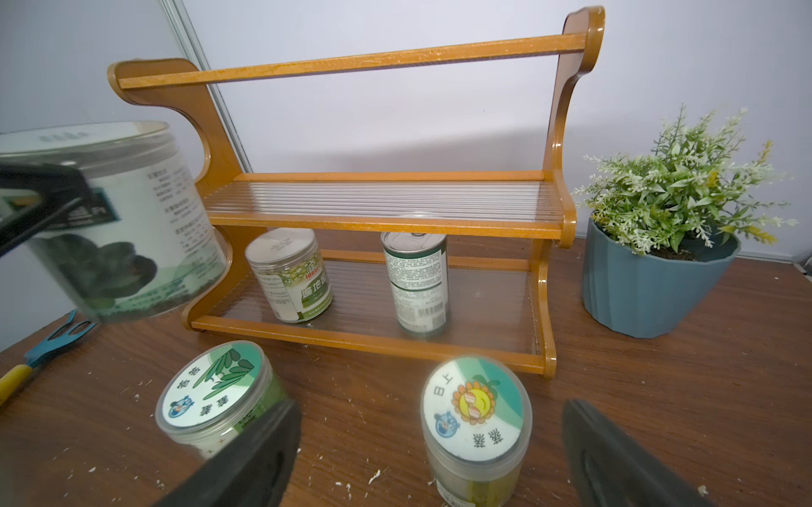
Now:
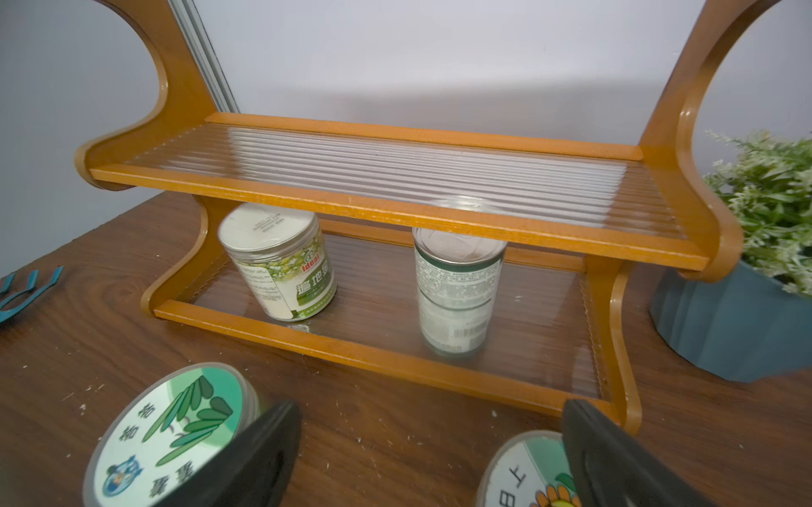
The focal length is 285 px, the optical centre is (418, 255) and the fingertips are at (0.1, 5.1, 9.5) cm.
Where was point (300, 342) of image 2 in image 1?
[304, 334]
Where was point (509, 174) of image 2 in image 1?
[448, 196]
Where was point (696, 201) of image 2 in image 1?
[558, 197]
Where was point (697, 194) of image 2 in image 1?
[559, 193]
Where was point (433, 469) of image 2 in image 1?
[406, 414]
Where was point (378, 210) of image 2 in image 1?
[355, 222]
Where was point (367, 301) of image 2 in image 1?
[357, 304]
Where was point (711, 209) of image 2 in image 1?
[561, 200]
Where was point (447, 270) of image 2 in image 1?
[404, 258]
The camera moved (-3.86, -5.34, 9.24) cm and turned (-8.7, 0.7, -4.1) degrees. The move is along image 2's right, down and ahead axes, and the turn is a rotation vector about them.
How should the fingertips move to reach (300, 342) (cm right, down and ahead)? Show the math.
Same point in image 1: (304, 334)
Lens distortion: small
Corrected for the turn = (304, 334) rotated by (8.7, -0.7, 4.1) degrees = (299, 281)
Shift in y = 281 - 342 = -61 px
Pixels from centre = 281 - 255 = 26 px
Depth = (focal length * move down - pixels from centre * move ahead) / shift = (285 * (-5.34) - 26 * 9.24) / (-61) = (-1521.9 - 240.24) / (-61) = -1762.14 / (-61) = 28.9 cm
Right of the camera ~ -12.0 cm
Down from the camera ~ 8.3 cm
From the fingertips = (right, down, depth) - fingertips = (-12.0, 8.3, 28.9) - (0.1, 5.1, 9.5) = (-12.1, 3.2, 19.4) cm
Between the fingers? no
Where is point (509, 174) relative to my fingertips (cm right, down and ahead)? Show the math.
Same point in image 1: (448, 196)
Lens distortion: small
Corrected for the turn = (448, 196) rotated by (8.7, -0.7, 4.1) degrees = (452, 152)
Shift in x = 452 - 509 = -57 px
Pixels from centre = 452 - 418 = 34 px
Depth = (focal length * move right - pixels from centre * move ahead) / shift = (285 * (-3.86) - 34 * 9.24) / (-57) = (-1100.1 - 314.16) / (-57) = -1414.26 / (-57) = 24.8 cm
Right of the camera ~ 7.8 cm
Down from the camera ~ -6.6 cm
From the fingertips = (right, down, depth) - fingertips = (7.8, -6.6, 24.8) - (0.1, 5.1, 9.5) = (7.7, -11.7, 15.3) cm
Between the fingers? no
